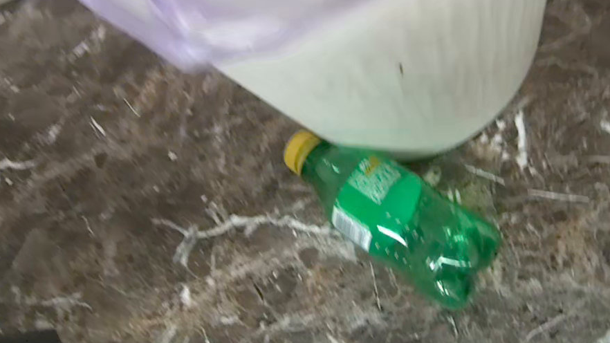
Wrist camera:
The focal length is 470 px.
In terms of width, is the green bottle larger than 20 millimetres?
Yes.

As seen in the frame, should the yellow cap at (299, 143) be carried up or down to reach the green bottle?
Down.

